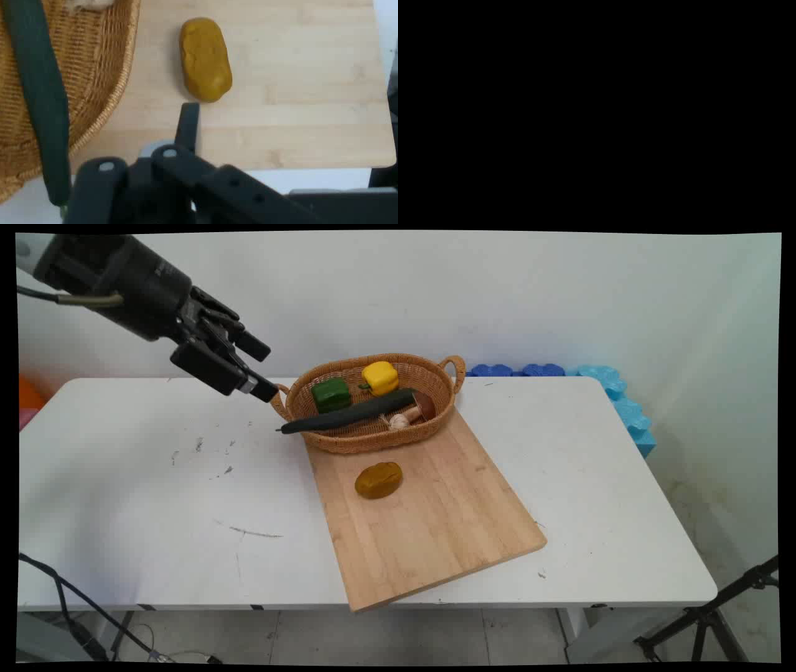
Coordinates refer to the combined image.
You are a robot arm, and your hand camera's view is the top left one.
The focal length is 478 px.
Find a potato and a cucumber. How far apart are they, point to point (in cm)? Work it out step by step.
Potato: pixel (204, 60), depth ≈ 49.3 cm
Cucumber: pixel (32, 60), depth ≈ 45.9 cm
Offset in the image plane ≈ 16.2 cm
Depth offset = 49.3 − 45.9 = 3.4 cm
Distance = √(offset in the image plane² + depth offset²) = √(16.2² + 3.4²) = 16.6 cm
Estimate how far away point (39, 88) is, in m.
0.444
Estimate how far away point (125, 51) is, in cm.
46.2
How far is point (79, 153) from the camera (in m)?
0.499
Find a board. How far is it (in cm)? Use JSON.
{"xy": [306, 29], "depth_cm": 56.9}
